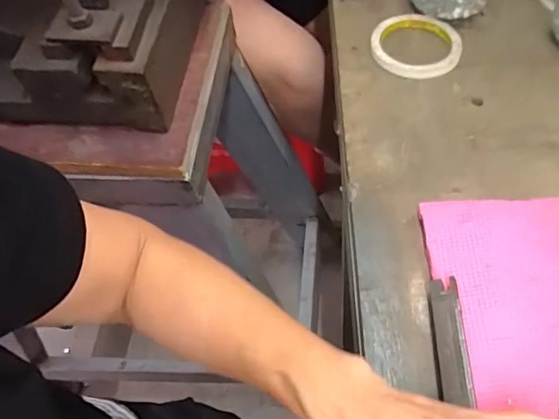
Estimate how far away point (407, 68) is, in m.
0.51
